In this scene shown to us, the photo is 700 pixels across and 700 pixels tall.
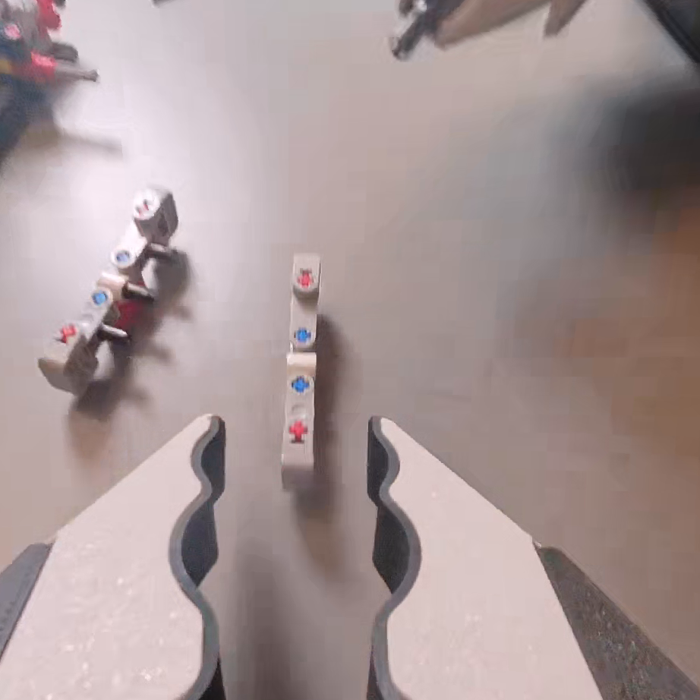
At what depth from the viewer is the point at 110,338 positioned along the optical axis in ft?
0.58

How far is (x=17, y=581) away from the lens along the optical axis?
0.08m

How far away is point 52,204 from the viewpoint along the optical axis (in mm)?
224

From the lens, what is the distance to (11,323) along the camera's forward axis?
0.631 ft

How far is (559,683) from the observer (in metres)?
0.07

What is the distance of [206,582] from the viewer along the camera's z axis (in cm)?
14.7

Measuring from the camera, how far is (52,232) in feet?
0.71

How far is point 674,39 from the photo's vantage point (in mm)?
292

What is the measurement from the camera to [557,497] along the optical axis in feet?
0.55
